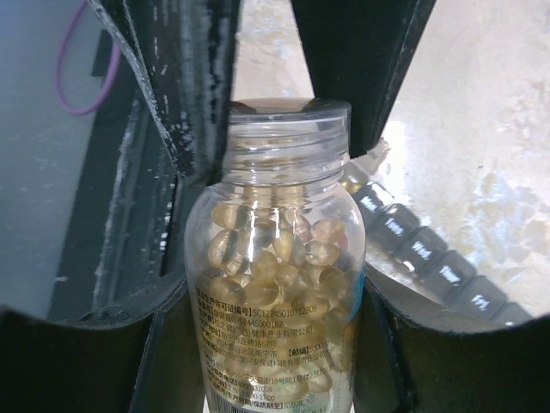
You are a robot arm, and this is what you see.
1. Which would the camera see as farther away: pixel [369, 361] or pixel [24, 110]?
pixel [24, 110]
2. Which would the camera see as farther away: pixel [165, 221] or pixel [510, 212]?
pixel [165, 221]
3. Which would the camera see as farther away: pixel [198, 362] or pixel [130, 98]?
pixel [130, 98]
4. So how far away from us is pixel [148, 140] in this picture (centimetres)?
roughly 36.5 cm
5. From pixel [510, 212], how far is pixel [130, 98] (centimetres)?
roughly 40.3 cm
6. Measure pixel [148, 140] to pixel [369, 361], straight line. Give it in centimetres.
roughly 34.1 cm
